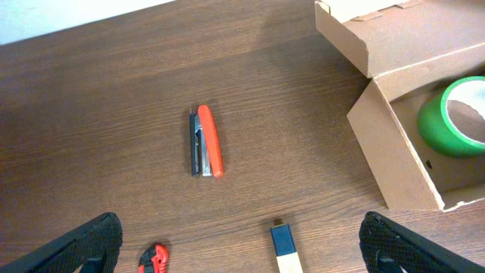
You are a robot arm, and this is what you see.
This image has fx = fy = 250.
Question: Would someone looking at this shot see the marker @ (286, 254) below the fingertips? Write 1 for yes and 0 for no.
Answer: 1

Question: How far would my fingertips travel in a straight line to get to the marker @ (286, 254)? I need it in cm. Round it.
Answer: ~23 centimetres

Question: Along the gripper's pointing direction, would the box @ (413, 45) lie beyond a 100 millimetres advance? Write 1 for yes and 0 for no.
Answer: 1

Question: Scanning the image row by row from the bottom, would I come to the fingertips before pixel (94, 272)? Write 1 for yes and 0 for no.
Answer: 0

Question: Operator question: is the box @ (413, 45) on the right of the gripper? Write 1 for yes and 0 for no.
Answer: 1

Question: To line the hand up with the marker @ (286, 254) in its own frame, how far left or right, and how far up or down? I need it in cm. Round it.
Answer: 5 centimetres right; 18 centimetres down

